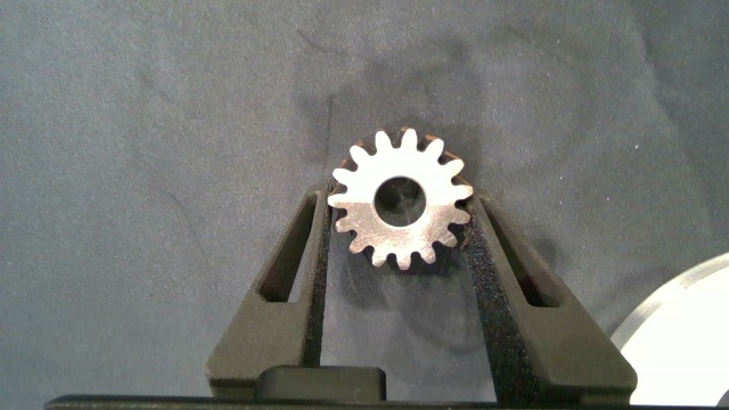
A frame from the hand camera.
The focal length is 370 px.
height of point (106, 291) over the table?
0 millimetres
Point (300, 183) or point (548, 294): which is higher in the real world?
point (548, 294)
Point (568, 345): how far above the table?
67 millimetres
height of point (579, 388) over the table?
75 millimetres
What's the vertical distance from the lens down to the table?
130 millimetres
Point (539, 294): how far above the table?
52 millimetres
